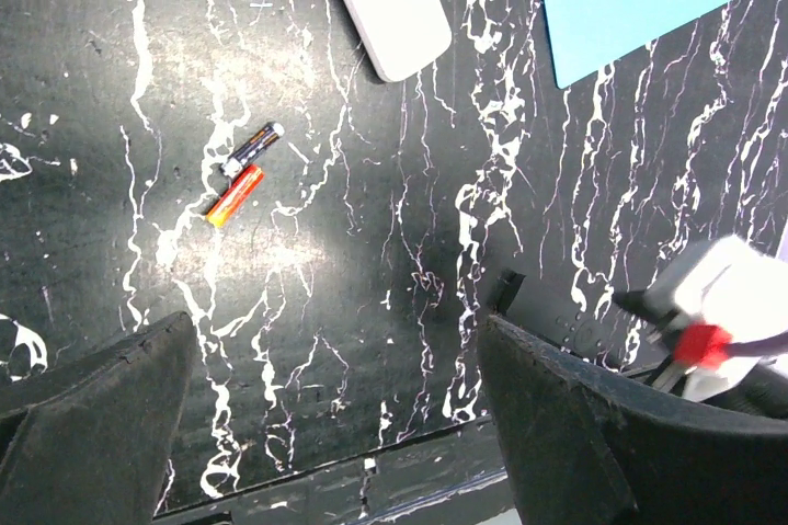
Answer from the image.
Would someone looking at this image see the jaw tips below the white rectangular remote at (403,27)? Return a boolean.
True.
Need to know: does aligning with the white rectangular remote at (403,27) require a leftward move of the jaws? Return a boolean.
False
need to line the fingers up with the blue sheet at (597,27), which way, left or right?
Right.
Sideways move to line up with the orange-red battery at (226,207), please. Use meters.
0.065 m left.
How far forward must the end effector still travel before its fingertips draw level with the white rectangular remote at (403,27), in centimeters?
About 20.9 cm.
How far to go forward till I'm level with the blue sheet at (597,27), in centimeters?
About 29.9 cm.
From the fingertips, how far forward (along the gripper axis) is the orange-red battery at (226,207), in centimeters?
About 12.0 cm.
